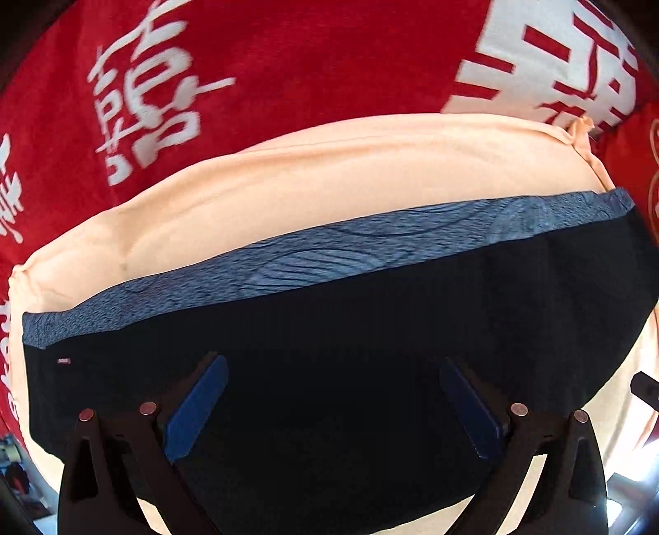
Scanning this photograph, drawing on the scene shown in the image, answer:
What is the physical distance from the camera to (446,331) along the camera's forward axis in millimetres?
197

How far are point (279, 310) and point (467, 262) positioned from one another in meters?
0.173

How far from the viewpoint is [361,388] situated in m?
0.190

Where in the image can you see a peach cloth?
(330, 177)

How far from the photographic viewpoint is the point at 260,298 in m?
0.211

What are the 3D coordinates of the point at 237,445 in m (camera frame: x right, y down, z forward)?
(-0.083, 0.149, 0.180)

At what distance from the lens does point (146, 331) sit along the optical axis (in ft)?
0.689

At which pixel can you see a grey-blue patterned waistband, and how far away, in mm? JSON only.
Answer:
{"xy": [330, 259], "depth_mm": 209}

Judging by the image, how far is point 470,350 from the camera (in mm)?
191

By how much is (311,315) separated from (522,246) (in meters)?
0.226

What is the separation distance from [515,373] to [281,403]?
0.214 metres

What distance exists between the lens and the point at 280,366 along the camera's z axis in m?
0.198

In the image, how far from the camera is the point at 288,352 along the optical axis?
7.89 inches

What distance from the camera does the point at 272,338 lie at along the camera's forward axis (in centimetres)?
20.4

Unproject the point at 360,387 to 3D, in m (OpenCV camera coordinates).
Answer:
(0.023, 0.087, 0.191)

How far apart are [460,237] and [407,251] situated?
55 millimetres

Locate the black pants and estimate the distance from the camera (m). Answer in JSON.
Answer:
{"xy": [330, 342], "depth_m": 0.201}
